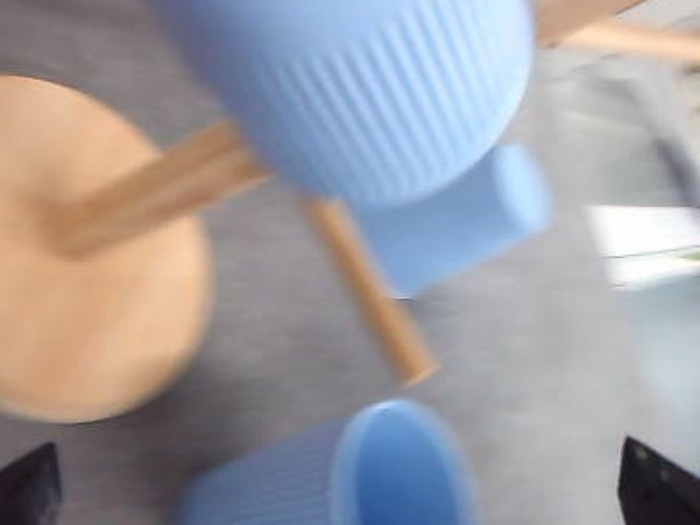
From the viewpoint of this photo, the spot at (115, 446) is 34.3 centimetres away.
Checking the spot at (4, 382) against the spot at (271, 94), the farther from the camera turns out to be the spot at (4, 382).
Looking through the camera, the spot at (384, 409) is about 31.1 centimetres away.
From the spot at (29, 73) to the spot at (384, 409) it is 22.1 centimetres.
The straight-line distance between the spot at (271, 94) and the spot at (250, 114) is 1.1 centimetres.
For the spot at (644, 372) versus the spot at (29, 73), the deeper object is the spot at (644, 372).
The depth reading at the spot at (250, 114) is 16.4 centimetres.
